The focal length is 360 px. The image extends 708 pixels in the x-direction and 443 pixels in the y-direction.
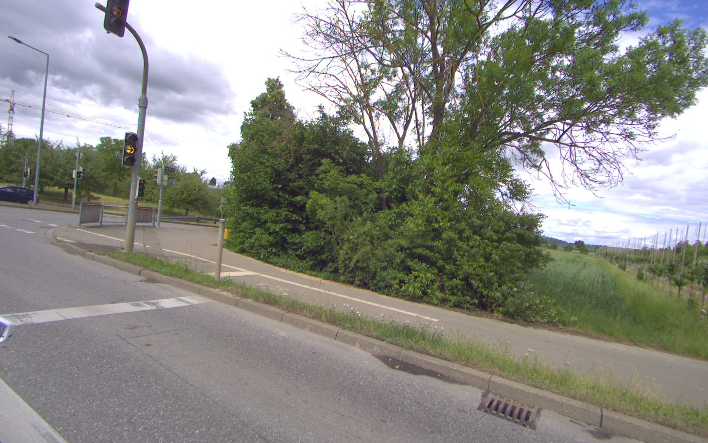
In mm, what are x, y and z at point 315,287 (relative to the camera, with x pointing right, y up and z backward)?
(-1062, -1450, -9738)

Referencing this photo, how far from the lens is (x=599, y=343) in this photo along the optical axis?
27.3 ft

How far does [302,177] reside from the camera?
579 inches

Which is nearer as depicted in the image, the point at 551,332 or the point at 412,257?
the point at 551,332

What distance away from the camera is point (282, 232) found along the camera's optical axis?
12.7m

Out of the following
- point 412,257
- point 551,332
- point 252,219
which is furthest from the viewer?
point 252,219

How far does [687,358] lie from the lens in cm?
823

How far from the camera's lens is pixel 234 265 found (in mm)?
11313

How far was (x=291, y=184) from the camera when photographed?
13063 millimetres

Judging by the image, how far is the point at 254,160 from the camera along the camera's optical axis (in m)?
14.7

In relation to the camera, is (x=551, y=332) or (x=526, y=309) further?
(x=526, y=309)

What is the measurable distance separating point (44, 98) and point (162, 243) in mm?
20031

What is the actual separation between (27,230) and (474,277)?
1535 centimetres

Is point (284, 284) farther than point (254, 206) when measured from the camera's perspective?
No

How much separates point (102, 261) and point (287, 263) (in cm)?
551

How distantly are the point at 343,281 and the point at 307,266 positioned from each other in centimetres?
179

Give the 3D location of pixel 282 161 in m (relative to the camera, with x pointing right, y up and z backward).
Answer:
(-2.67, 2.45, -13.33)

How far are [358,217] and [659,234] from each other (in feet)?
66.0

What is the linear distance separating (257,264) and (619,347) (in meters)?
10.2

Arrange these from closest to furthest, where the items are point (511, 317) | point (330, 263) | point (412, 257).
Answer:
point (511, 317), point (412, 257), point (330, 263)

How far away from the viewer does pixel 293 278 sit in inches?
426

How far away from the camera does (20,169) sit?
1421 inches

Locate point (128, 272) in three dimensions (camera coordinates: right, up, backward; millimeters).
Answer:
(-4841, -850, -7743)
